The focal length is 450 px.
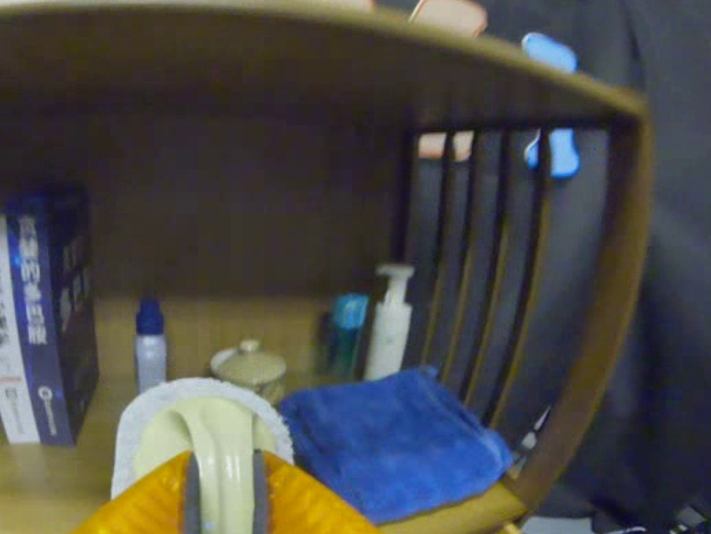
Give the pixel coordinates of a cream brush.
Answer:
[220, 447]

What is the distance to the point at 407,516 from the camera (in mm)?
325

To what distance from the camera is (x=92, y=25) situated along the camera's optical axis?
150mm

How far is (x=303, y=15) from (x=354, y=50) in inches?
2.24

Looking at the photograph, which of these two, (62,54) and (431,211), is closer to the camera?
(62,54)

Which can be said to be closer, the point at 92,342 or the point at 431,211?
the point at 92,342

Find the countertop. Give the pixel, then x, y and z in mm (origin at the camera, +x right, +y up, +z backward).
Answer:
(0,503), at (-268, -223, -228)

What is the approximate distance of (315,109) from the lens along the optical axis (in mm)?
424

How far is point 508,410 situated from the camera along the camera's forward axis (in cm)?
91.4

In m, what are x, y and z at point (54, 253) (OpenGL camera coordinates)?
(-0.242, 0.015, -0.307)

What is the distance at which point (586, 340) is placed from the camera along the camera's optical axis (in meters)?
0.33

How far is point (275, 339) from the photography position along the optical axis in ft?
1.89

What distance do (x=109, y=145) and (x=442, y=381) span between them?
19.33 inches

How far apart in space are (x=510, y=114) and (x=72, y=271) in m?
0.43

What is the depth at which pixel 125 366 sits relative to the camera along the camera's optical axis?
1.619ft

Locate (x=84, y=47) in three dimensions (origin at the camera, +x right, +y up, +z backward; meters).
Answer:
(-0.131, 0.138, -0.179)

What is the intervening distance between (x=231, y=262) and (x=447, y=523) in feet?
1.34

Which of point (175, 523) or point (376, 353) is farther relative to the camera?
point (376, 353)

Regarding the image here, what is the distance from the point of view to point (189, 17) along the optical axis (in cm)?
15.8
